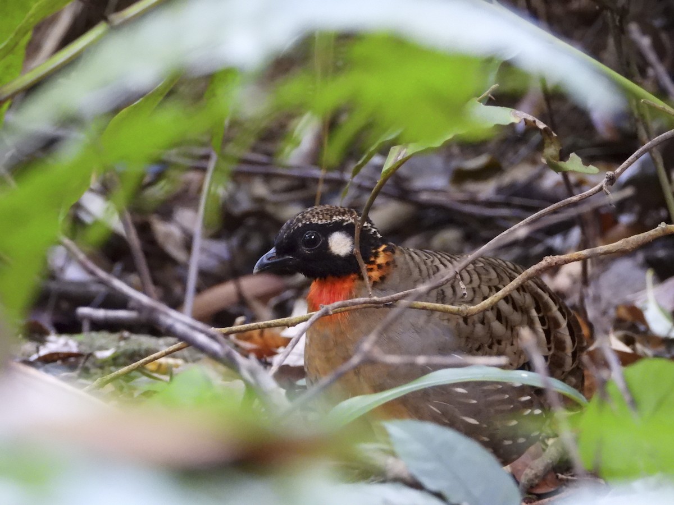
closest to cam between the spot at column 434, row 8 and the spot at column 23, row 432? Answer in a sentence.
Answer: I'd say the spot at column 23, row 432.
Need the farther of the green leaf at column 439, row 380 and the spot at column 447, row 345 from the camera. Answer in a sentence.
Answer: It would be the spot at column 447, row 345.
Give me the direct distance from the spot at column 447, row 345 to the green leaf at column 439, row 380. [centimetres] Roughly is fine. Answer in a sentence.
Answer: They're about 15 cm apart.
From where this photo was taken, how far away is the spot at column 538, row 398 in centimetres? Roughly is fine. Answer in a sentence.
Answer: I'd estimate 58 cm.
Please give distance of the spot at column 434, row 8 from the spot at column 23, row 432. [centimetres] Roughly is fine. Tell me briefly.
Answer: Straight line: 18 cm.
